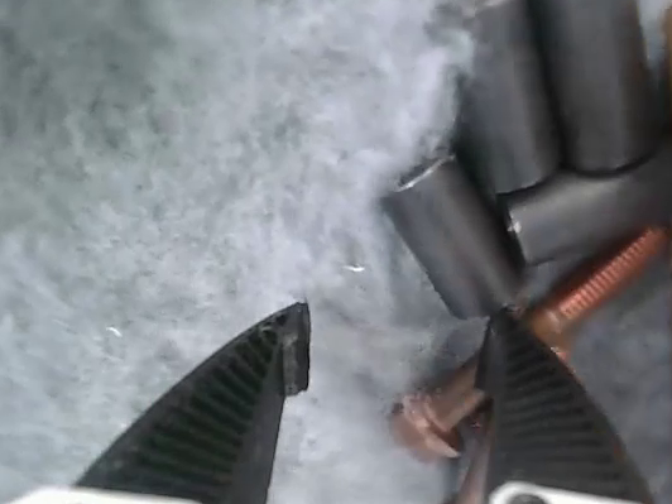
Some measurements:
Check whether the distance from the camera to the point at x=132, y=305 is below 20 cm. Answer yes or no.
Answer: Yes.
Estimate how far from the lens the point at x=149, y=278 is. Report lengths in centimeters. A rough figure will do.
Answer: 14 cm.
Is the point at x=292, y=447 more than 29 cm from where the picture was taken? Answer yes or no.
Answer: No.
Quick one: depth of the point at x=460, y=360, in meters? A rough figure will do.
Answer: 0.14 m.
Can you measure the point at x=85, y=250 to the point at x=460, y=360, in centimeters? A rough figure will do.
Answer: 9 cm.
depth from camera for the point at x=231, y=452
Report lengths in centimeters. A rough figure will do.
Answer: 9 cm.
